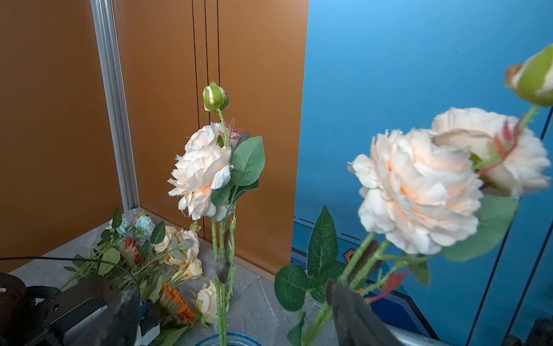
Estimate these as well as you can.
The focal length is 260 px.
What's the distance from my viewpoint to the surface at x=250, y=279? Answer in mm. The surface at x=250, y=279 sits about 634 millimeters away.
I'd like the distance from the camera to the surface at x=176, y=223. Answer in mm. Roughly 827 millimeters from the viewpoint.
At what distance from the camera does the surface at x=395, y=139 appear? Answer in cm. 18.2 centimeters, roughly.
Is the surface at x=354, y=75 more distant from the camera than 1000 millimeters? no
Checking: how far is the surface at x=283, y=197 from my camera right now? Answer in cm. Roughly 60.5 centimeters.
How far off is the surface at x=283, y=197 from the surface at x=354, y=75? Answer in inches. Straight line: 11.1 inches.
